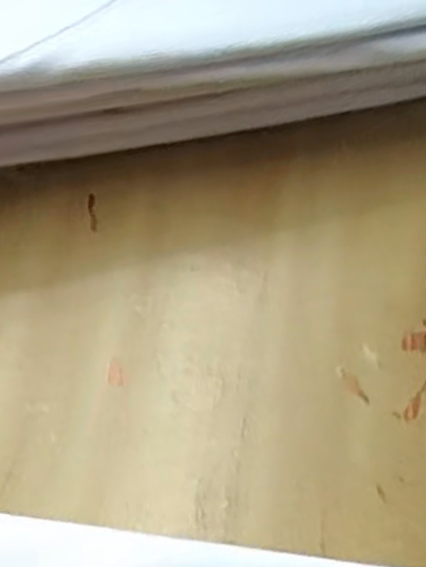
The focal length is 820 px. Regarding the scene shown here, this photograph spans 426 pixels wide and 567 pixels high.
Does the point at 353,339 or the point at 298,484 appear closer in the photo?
the point at 298,484

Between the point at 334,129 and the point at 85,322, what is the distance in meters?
0.146

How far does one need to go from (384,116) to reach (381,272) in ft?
0.280

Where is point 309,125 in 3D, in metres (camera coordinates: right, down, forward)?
(0.043, -0.071, 0.377)

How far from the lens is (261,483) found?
0.956ft

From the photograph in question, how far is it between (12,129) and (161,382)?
0.393 ft

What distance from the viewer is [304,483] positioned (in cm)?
29.2

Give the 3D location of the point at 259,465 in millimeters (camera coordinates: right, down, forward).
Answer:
(16, 66, 295)

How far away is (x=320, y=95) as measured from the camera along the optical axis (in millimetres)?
363

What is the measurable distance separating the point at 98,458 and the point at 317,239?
0.129 metres

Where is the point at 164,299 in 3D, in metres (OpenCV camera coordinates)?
(-0.020, 0.007, 0.324)

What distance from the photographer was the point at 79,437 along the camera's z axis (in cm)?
29.4

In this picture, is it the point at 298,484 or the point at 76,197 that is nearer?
the point at 298,484

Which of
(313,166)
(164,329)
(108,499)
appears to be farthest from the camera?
(313,166)

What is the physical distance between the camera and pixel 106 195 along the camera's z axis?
35.0 cm

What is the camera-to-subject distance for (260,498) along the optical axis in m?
0.289

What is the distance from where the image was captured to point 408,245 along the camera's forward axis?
349mm

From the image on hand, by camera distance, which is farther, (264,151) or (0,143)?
(264,151)

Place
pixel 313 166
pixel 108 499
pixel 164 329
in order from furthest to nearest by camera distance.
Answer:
pixel 313 166 > pixel 164 329 > pixel 108 499

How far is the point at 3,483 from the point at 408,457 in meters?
0.145

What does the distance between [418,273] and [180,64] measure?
0.424 feet

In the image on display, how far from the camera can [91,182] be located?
352 mm

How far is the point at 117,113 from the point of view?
33.7cm
